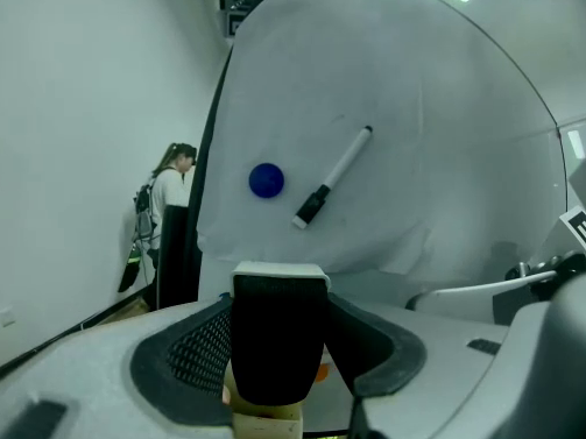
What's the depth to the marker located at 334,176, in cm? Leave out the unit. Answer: 14.4
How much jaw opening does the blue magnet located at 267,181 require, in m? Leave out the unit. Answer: 0.029
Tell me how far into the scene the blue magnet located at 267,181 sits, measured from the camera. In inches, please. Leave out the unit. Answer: 5.7
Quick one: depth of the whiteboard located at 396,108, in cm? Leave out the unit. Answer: 14.4
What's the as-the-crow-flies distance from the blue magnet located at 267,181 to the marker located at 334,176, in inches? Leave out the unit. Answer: 2.3
